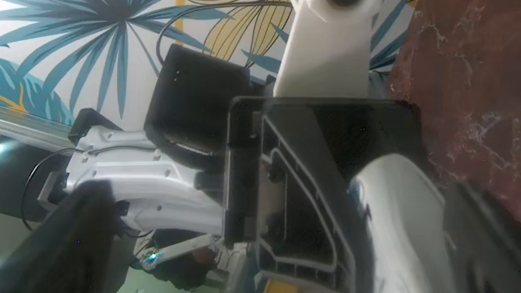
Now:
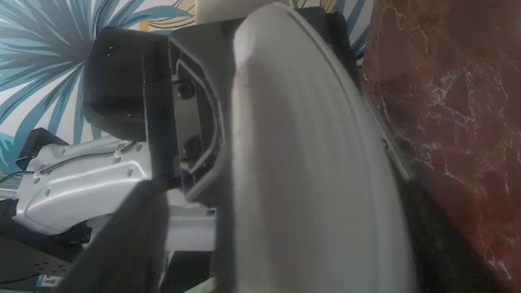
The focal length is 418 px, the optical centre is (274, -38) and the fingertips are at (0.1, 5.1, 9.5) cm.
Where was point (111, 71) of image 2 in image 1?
[176, 95]
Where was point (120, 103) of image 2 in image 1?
[180, 126]
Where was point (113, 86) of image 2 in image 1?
[177, 110]
